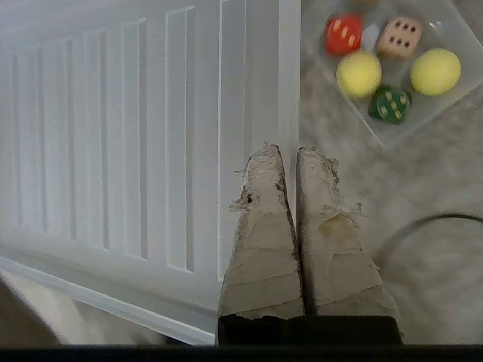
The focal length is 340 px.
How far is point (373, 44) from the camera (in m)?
0.511
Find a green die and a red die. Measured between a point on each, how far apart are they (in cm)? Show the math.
Green die: at (389, 105), depth ≈ 49.6 cm
Red die: at (343, 33), depth ≈ 48.8 cm
Offset in the image plane ≈ 12.5 cm
Depth offset = 49.6 - 48.8 = 0.8 cm
Distance = √(offset in the image plane² + depth offset²) = √(12.5² + 0.8²) = 12.5 cm
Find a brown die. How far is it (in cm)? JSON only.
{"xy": [399, 37], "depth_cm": 47.6}
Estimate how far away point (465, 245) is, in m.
0.572
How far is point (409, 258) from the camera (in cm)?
59.0
